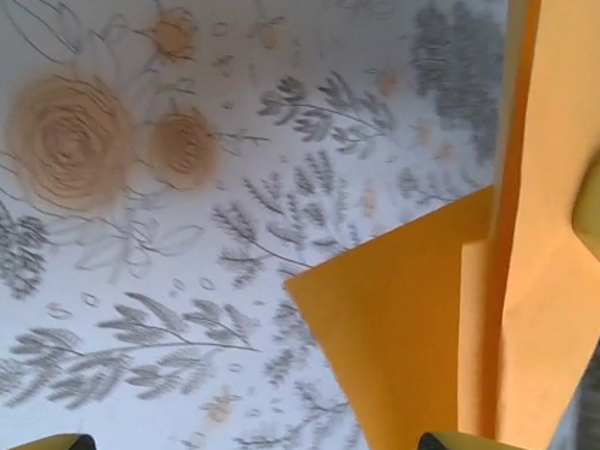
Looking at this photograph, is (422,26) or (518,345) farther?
(422,26)

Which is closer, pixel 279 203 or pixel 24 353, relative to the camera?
pixel 24 353

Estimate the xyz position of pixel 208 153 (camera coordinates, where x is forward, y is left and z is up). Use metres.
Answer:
(0.200, 0.033, 0.026)

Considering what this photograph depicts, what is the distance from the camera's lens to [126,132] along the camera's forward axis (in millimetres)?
174

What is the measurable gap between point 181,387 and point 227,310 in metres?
0.034

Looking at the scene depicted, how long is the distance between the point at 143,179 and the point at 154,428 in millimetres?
85

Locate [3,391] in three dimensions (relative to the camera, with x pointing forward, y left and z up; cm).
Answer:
(14.2, 8.2, -4.6)

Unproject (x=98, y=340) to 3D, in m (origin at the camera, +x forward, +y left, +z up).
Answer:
(0.165, 0.063, -0.036)

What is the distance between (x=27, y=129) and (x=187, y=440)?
0.120 metres

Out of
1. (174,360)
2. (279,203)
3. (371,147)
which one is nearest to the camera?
(174,360)

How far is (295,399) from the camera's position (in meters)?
0.241

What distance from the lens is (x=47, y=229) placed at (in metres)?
0.152

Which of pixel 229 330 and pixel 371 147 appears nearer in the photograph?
pixel 229 330

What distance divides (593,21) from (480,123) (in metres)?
0.304

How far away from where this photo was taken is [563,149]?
105mm

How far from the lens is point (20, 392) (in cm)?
14.6

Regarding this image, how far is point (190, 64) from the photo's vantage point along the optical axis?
194 mm

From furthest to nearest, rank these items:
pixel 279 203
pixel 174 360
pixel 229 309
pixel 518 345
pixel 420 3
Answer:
pixel 420 3, pixel 279 203, pixel 229 309, pixel 174 360, pixel 518 345

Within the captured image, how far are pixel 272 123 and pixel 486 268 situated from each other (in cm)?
13.5

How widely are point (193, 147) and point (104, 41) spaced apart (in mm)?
46

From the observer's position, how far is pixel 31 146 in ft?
0.490

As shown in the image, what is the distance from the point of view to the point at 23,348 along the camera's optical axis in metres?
0.147

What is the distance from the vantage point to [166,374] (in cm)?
18.6
